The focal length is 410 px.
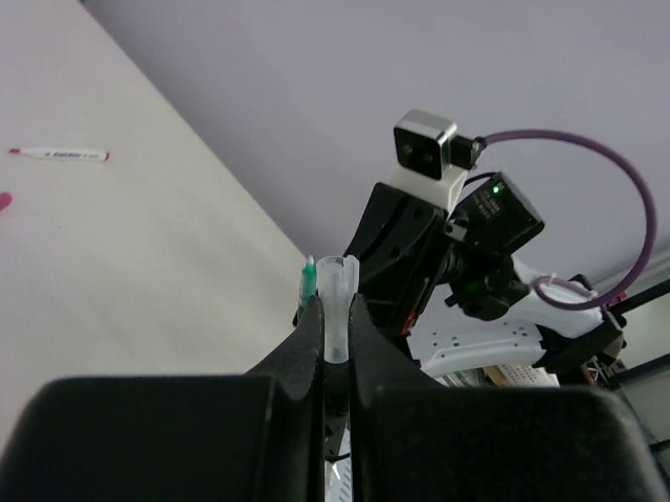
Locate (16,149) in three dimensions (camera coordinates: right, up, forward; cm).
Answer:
(-34.8, 11.1, 43.5)

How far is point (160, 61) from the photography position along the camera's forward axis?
764mm

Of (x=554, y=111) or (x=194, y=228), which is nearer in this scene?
(x=194, y=228)

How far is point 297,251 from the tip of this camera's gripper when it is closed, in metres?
0.65

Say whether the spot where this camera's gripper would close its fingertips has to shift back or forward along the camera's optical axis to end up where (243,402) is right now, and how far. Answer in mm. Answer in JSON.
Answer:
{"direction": "back", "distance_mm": 115}

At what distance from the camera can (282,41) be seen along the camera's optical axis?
0.71m

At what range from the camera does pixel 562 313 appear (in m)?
0.49

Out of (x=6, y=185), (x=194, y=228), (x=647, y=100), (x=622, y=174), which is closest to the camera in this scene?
(x=6, y=185)

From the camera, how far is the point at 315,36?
0.70 meters

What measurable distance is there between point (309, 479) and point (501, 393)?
0.04 meters

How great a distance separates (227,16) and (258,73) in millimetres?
105

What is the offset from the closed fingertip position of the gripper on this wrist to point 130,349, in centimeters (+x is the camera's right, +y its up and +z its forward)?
(-21.2, -8.0, 26.3)

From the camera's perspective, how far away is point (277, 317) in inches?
24.89

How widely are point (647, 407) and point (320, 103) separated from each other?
14.433 ft

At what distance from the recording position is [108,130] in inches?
22.19

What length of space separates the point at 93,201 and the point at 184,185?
6.47 inches

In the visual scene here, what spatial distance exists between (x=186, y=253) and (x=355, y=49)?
441mm

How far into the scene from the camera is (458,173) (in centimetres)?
30.3

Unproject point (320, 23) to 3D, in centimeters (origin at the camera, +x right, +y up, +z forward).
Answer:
(-3.4, 38.8, 68.9)

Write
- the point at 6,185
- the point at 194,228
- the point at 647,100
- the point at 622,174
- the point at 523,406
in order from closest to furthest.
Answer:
1. the point at 523,406
2. the point at 6,185
3. the point at 194,228
4. the point at 647,100
5. the point at 622,174

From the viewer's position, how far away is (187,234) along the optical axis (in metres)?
0.57

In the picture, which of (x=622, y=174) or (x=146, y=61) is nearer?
(x=622, y=174)

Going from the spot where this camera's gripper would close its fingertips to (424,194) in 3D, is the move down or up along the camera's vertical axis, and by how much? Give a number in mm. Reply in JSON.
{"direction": "up", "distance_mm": 62}

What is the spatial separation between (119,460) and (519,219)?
0.35 metres

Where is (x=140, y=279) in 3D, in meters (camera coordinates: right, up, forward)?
(-0.230, -0.031, 0.469)

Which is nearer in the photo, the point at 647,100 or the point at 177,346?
the point at 177,346

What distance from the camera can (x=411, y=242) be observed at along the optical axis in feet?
0.93
